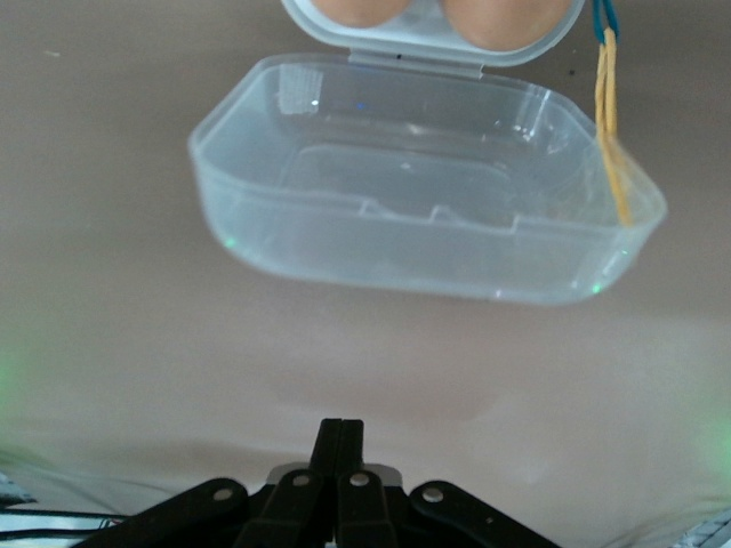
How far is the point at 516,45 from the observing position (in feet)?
0.454

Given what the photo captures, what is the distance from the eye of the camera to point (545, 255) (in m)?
0.102

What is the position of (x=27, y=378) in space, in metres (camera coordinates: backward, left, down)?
(-0.367, 0.285, 0.083)

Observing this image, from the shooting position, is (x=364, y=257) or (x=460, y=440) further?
(x=460, y=440)

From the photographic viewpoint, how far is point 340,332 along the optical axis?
0.315m

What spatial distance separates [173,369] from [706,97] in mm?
378

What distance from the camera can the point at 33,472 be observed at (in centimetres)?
49.3

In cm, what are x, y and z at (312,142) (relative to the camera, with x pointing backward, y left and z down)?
(-15.9, 2.0, -4.9)

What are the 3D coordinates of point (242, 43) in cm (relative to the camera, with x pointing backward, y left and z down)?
(-18.9, 5.4, -10.1)

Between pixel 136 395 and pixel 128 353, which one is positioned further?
pixel 136 395

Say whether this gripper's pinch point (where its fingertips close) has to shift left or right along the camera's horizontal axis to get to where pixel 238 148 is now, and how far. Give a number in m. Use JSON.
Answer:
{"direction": "left", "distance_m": 0.027}

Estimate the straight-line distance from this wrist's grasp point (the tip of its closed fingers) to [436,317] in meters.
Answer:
0.152

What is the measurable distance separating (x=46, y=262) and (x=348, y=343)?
0.204 m

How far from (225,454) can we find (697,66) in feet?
1.544

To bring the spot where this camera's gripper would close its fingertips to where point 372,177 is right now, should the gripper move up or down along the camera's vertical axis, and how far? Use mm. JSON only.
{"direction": "up", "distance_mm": 98}

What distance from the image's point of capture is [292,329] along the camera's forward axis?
1.029 feet

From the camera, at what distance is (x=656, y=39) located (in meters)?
0.183

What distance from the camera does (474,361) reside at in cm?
33.2

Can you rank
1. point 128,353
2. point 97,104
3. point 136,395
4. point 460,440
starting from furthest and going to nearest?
1. point 460,440
2. point 136,395
3. point 128,353
4. point 97,104

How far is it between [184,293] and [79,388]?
171 mm

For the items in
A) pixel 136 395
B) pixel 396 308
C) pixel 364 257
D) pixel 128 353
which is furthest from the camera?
pixel 136 395

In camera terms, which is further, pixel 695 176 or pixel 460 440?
pixel 460 440

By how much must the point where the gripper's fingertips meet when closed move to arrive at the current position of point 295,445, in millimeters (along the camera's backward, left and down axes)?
(-266, 62, 101)

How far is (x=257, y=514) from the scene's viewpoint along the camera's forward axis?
106 millimetres

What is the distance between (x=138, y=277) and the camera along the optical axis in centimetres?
28.5

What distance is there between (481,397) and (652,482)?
0.827 ft

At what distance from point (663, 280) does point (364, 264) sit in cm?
25.4
